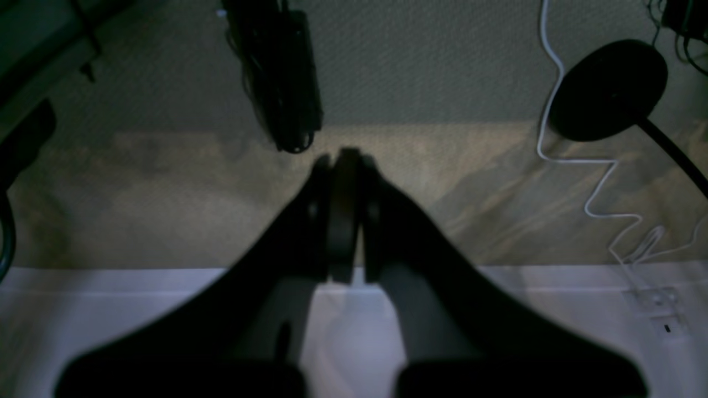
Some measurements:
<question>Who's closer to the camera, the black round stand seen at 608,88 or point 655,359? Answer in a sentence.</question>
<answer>Between the black round stand seen at 608,88 and point 655,359, the one that comes first in depth is the black round stand seen at 608,88.</answer>
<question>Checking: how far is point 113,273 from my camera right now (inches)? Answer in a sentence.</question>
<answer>The depth of point 113,273 is 42.2 inches.</answer>
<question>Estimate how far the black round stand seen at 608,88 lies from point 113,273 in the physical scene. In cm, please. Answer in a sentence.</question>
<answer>distance from point 113,273 to the black round stand seen at 608,88 is roughly 151.4 centimetres</answer>
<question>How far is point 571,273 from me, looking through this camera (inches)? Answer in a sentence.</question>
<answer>Point 571,273 sits 44.3 inches from the camera.</answer>
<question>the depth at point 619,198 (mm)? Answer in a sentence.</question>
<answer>In camera coordinates, point 619,198 has a depth of 850 millimetres.</answer>
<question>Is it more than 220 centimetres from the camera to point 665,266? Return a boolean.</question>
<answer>False</answer>
